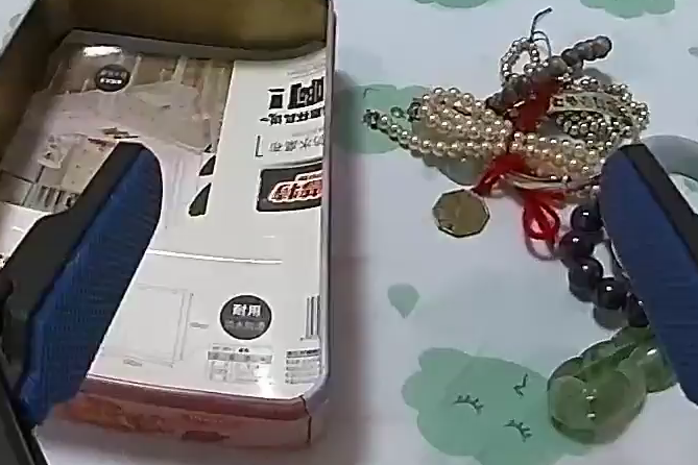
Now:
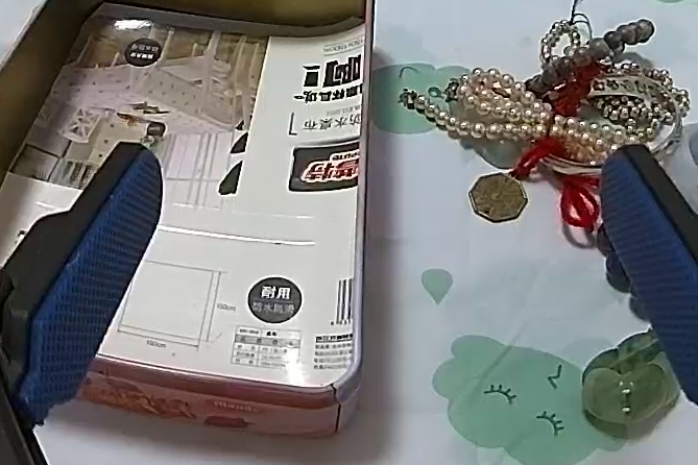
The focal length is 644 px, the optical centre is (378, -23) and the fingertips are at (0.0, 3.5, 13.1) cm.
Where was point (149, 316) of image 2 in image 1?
[125, 336]
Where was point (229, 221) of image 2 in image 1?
[199, 242]
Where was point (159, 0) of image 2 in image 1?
[127, 26]
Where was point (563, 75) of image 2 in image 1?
[523, 92]
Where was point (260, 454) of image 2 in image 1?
out of view
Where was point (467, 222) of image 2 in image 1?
[431, 238]
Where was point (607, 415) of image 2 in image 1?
[574, 421]
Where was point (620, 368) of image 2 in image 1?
[584, 376]
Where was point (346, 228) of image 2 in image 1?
[313, 247]
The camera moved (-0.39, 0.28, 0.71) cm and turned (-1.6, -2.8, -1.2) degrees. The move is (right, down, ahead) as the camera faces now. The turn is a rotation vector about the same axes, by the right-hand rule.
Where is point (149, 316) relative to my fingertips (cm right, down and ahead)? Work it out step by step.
In image 1: (125, 336)
Lens distortion: too large to triangulate
Depth ~ 19.1 cm
Right of the camera ~ -7.9 cm
Down from the camera ~ 11.8 cm
Offset = (right, down, depth) - fingertips = (-7.9, 11.8, 19.1) - (0.0, 3.5, 13.1) = (-7.9, 8.3, 6.0) cm
Would closing now pinch that exact spot? no
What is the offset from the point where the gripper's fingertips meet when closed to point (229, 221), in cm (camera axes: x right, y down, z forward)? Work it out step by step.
In image 1: (199, 242)
Lens distortion: too large to triangulate
Depth ~ 23.0 cm
Right of the camera ~ -5.7 cm
Down from the camera ~ 9.4 cm
Offset = (right, down, depth) - fingertips = (-5.7, 9.4, 23.0) - (0.0, 3.5, 13.1) = (-5.7, 5.9, 9.9) cm
Would closing now pinch that exact spot? no
